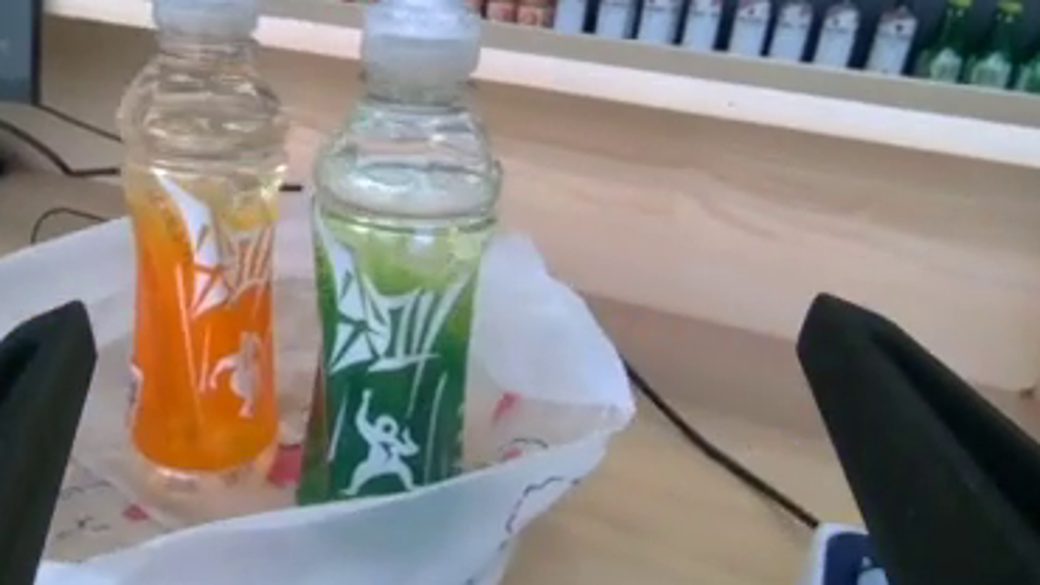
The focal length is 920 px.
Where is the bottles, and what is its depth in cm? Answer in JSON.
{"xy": [192, 229], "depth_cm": 35.6}
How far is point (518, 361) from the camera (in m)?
0.399
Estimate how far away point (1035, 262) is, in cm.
54.2
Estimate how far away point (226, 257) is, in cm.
36.7
